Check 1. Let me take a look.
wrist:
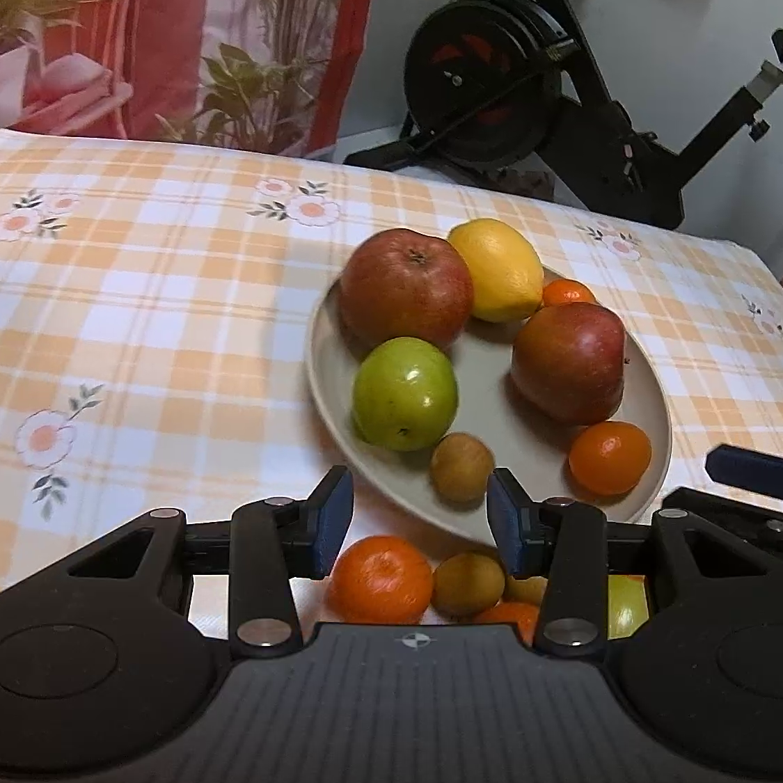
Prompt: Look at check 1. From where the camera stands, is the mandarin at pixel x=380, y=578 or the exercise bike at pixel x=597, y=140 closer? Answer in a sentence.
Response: The nearer to the camera, of the mandarin at pixel x=380, y=578 and the exercise bike at pixel x=597, y=140, is the mandarin.

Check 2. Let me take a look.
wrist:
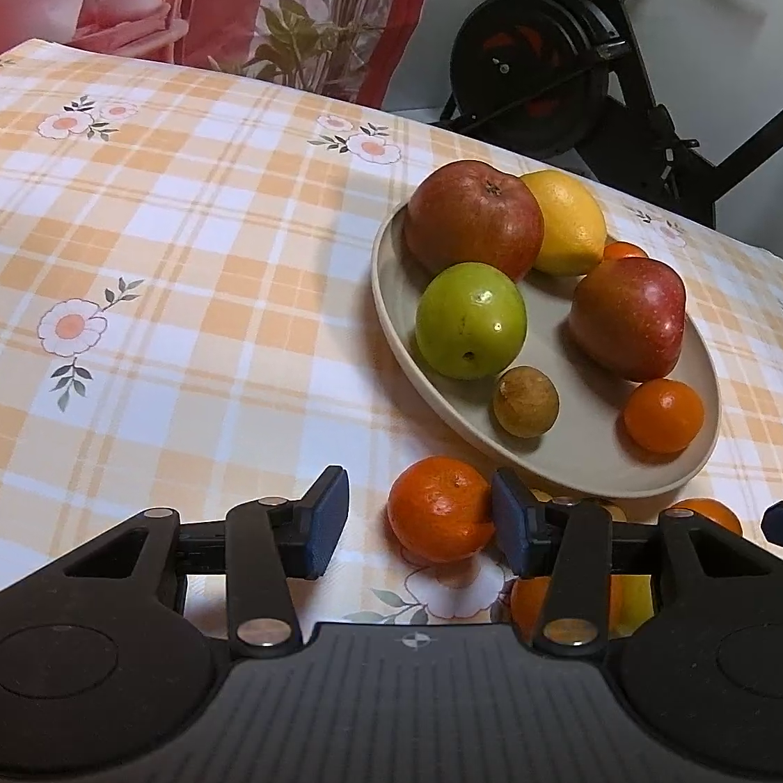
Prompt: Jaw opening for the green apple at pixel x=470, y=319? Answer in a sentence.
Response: A grasp on the green apple at pixel x=470, y=319 requires a jaw opening of about 45 millimeters.

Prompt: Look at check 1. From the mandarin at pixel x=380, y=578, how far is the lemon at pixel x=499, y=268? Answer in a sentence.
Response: From the mandarin at pixel x=380, y=578 to the lemon at pixel x=499, y=268 it is 169 millimeters.

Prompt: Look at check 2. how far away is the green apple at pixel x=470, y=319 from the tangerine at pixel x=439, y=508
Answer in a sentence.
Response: The vector from the tangerine at pixel x=439, y=508 to the green apple at pixel x=470, y=319 has a length of 74 millimeters.

